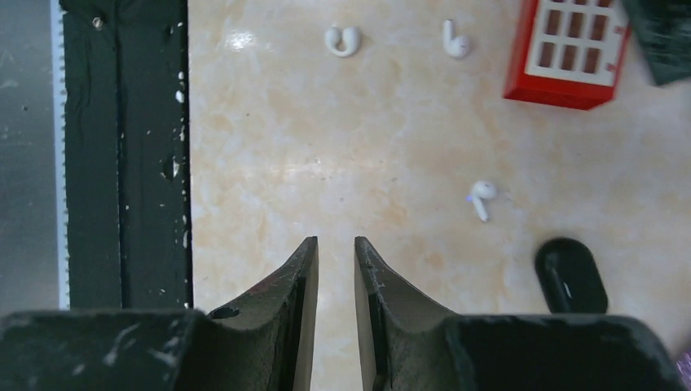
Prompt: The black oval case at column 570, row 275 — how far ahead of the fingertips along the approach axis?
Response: around 3.6 cm

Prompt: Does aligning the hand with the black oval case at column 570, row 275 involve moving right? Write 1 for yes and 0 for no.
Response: 1

